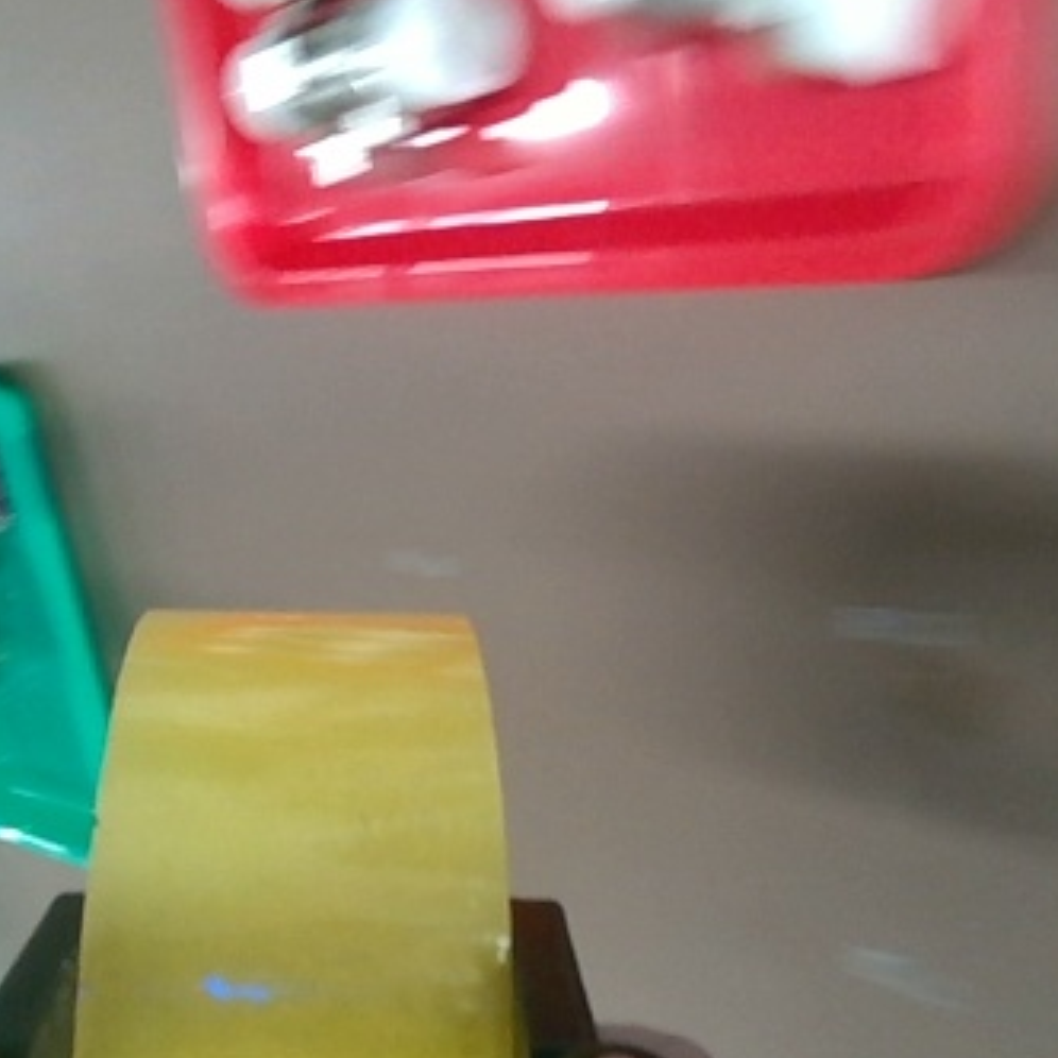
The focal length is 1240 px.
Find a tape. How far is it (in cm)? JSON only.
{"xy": [301, 1056], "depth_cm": 13.8}
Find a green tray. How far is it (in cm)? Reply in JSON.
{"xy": [17, 744], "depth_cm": 87.9}
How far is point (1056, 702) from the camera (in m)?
0.362
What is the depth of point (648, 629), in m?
0.461
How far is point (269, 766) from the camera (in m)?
0.154
